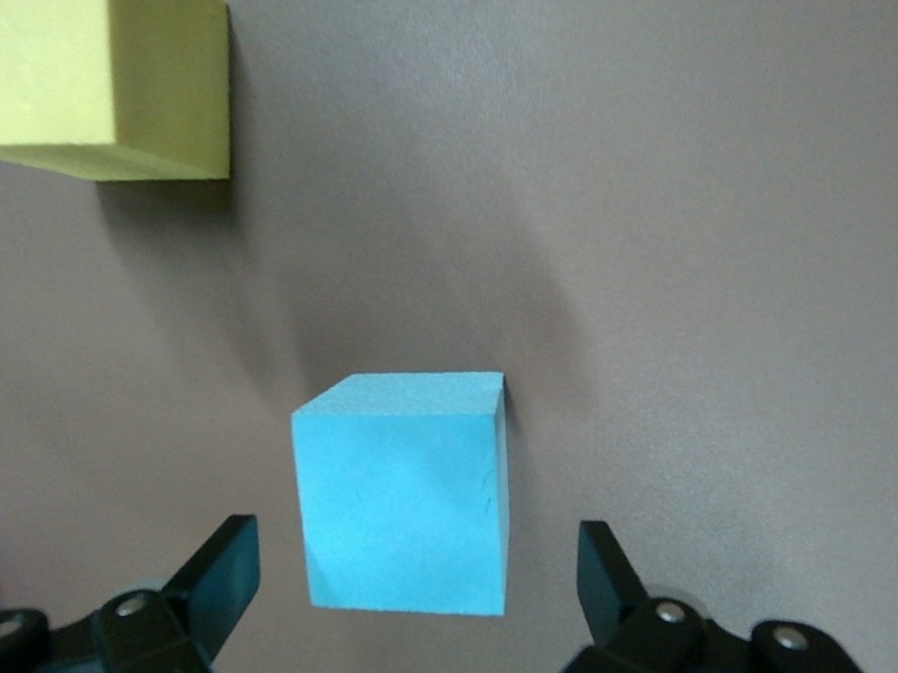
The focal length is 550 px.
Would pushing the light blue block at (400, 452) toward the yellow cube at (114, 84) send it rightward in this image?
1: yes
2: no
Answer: 2
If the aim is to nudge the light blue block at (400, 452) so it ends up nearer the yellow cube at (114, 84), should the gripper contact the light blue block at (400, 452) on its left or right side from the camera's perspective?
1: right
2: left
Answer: 1
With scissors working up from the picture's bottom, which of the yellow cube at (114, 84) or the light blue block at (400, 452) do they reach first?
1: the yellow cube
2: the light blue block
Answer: 2
